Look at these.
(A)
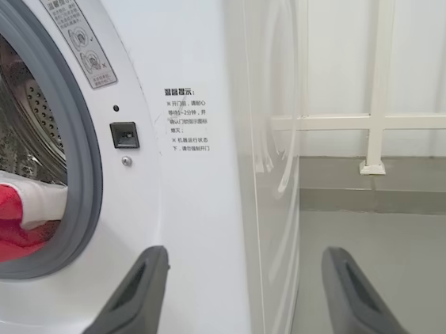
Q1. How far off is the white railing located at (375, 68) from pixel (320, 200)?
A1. about 39.6 centimeters

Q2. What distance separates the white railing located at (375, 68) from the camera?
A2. about 111.5 centimeters

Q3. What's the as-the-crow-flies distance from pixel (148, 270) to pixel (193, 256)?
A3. about 25.0 centimeters

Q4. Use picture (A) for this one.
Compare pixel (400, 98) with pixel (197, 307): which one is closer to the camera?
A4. pixel (197, 307)

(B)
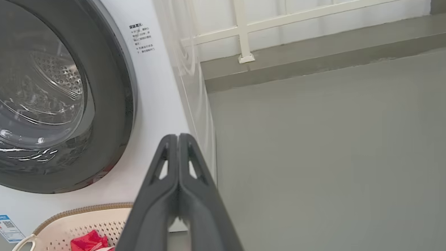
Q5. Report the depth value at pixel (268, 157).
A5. about 90.9 centimeters

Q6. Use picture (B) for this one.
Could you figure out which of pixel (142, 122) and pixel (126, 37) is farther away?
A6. pixel (142, 122)

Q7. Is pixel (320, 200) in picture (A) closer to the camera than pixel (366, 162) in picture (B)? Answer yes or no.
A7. no

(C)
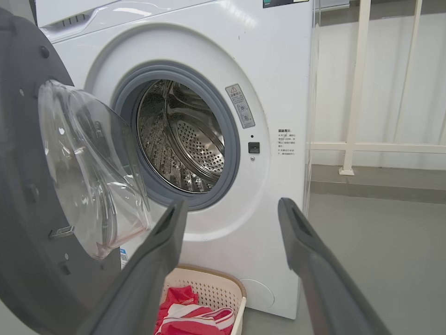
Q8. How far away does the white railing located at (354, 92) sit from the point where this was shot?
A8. about 113.5 centimeters

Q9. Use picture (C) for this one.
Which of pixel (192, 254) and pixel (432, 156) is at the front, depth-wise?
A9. pixel (192, 254)

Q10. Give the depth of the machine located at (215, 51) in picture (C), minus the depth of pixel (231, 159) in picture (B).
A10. -49.6 centimeters

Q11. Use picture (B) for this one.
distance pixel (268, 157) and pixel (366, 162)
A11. about 25.4 centimeters

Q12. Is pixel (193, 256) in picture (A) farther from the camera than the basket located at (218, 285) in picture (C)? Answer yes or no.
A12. no

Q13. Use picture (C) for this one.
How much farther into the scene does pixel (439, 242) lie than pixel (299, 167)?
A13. about 37.7 centimeters

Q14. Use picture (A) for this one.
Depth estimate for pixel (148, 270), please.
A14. about 9.5 centimeters

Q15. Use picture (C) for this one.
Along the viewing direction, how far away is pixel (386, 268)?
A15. about 71.8 centimeters

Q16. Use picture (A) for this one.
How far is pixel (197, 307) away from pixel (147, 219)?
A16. about 9.8 centimeters

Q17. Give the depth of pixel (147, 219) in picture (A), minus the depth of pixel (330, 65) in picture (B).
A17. -97.2 centimeters

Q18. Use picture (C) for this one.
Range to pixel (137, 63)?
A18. about 49.5 centimeters

